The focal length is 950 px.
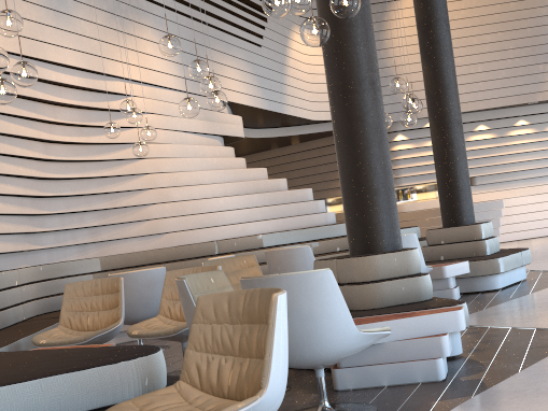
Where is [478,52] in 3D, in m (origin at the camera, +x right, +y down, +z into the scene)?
(3.98, -2.98, 18.50)

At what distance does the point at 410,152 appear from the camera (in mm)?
19163

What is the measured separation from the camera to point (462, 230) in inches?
412

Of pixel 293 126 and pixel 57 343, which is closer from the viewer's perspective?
pixel 57 343

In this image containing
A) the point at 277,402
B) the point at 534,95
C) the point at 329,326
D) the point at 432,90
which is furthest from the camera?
the point at 534,95

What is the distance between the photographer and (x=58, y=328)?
7.44m

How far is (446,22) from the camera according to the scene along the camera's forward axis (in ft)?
35.2

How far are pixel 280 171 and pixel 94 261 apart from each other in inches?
429

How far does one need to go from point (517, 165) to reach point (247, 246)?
382 inches

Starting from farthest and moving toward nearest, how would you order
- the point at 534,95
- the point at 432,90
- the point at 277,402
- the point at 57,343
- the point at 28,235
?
the point at 534,95 > the point at 432,90 > the point at 28,235 > the point at 57,343 > the point at 277,402

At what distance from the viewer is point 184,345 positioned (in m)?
6.91

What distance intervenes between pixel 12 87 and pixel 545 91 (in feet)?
46.9

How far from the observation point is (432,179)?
19441 mm

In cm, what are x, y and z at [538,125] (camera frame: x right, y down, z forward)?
(542, -164, 1936)

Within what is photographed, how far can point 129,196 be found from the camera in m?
11.1

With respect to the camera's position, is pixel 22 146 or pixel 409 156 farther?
pixel 409 156

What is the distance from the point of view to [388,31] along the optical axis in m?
18.7

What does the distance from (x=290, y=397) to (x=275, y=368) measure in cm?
227

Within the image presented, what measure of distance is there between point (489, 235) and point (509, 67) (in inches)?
340

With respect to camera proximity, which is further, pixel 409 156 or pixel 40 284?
pixel 409 156

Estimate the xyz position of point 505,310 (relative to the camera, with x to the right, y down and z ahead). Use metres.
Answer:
(1.99, 0.90, 8.08)

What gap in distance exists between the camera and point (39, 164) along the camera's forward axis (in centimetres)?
981

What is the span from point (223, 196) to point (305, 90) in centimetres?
634
